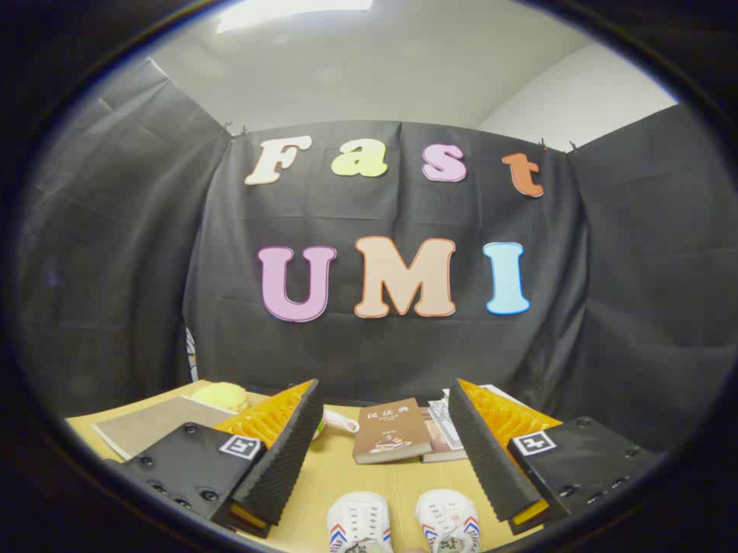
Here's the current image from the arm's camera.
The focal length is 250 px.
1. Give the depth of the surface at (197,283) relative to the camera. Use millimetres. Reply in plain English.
Roughly 923 mm from the viewpoint.
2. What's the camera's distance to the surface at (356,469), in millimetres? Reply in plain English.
That's 376 mm.
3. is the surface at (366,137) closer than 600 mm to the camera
No.
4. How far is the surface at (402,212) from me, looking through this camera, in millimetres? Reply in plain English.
1004 mm, roughly.
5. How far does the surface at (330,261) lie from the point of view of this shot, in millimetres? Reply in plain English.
979 mm or so.
